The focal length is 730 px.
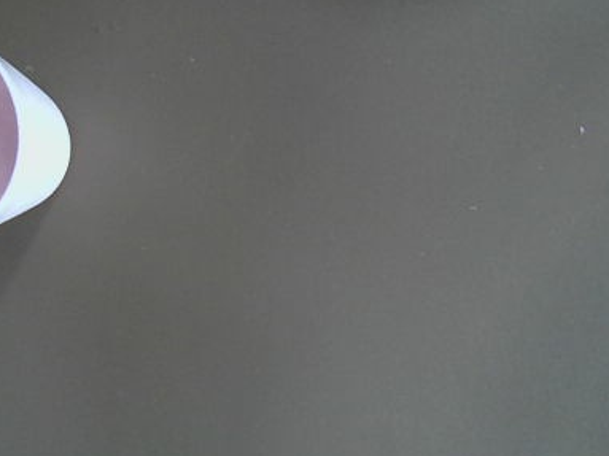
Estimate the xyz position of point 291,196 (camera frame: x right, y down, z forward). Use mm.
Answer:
(-6, -14, 320)

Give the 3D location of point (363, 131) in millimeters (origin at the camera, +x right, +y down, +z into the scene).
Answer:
(25, -42, 319)

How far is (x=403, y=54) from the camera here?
317 mm

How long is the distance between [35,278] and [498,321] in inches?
8.06

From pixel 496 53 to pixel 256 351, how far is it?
16.6 centimetres

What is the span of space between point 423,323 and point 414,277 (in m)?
0.021

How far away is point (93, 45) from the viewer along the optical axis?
316mm

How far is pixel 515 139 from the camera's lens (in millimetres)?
319

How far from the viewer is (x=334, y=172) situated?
0.320 metres

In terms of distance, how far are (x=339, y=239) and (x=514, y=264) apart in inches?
3.05

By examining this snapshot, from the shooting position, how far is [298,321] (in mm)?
324

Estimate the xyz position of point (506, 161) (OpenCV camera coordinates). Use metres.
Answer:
(0.087, -0.029, 0.320)

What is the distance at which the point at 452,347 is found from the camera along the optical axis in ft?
1.066

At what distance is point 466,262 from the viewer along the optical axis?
0.323 m

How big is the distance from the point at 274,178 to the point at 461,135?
83 millimetres

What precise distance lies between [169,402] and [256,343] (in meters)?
0.047

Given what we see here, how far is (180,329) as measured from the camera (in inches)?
12.75

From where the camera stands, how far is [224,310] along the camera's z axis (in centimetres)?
32.3
